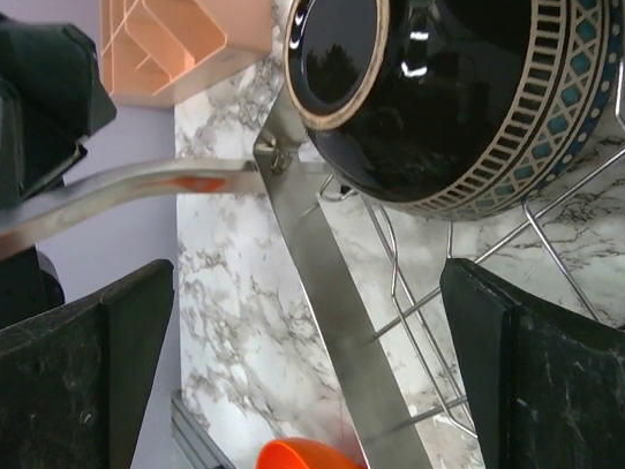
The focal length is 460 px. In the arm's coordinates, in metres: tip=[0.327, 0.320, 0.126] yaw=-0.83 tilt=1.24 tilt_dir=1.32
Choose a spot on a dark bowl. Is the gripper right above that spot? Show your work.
Dark bowl: pixel (453, 59)
Where the gripper would land: (512, 254)
Offset right in the picture ≈ 0.053 m, after correcting for the viewing angle (in raw pixels, the point is left of the landing spot)
Offset up in the picture ≈ 0.056 m
Picture right, in the arm's axes = (cos(yaw), sin(yaw)) = (cos(-0.83), sin(-0.83)) = (0.675, -0.738)
Picture up, in the arm's axes = (-sin(yaw), cos(yaw)) = (0.738, 0.675)
Move = offset right × picture right + offset up × picture up = 0.053 × (0.675, -0.738) + 0.056 × (0.738, 0.675) = (0.077, -0.001) m
New position = tip + move = (0.327, 0.320) + (0.077, -0.001) = (0.404, 0.319) m
Length of the move = √(0.077² + (-0.001)²) = 0.077 m
Lined up (within 0.02 m)? 0.077 ≥ 0.02, so no
